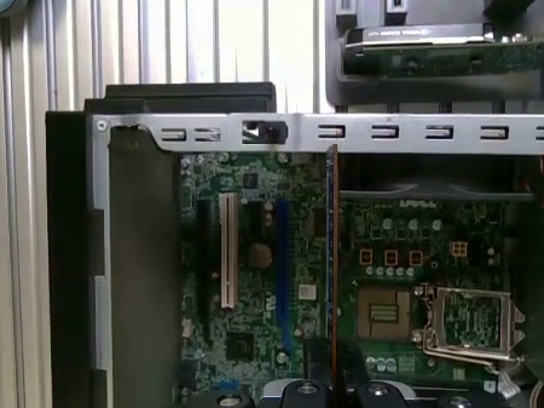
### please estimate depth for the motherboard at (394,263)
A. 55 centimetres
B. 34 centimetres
B

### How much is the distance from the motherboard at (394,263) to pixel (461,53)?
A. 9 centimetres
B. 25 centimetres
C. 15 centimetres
C

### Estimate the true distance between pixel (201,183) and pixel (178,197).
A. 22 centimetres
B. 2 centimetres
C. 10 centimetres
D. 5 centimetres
B

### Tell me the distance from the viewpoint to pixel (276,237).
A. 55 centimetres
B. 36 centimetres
B

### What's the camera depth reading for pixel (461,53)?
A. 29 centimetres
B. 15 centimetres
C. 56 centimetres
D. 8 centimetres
A

